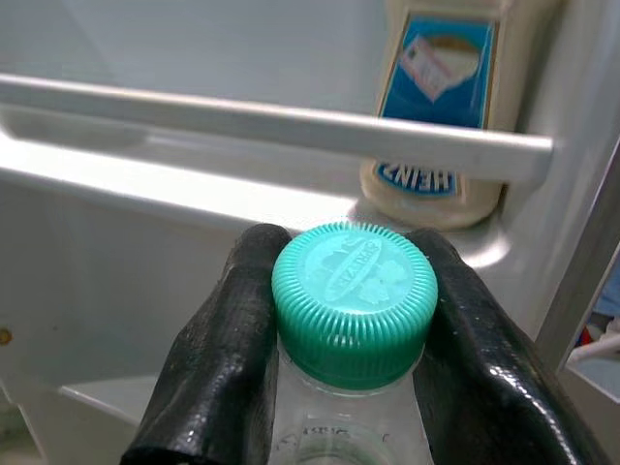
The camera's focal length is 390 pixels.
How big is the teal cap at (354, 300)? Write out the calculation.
Real size ≈ 3.2 cm
Edge pixels: (354, 224), (354, 389)
Size in pixels = 389 − 224 = 165 px
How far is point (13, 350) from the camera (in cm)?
32.6
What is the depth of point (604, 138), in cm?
11.2
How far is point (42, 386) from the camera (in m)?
0.351
